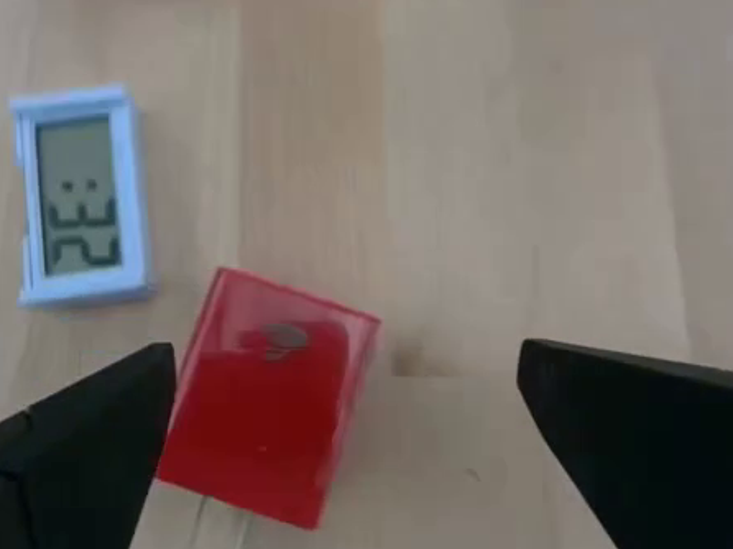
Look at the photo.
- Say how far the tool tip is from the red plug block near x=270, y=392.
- Roughly 3 cm.
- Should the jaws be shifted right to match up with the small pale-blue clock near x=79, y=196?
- No
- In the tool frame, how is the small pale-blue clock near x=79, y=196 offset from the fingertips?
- Left 8 cm, up 2 cm and forward 6 cm.
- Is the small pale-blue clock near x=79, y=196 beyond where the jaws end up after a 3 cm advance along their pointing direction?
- Yes
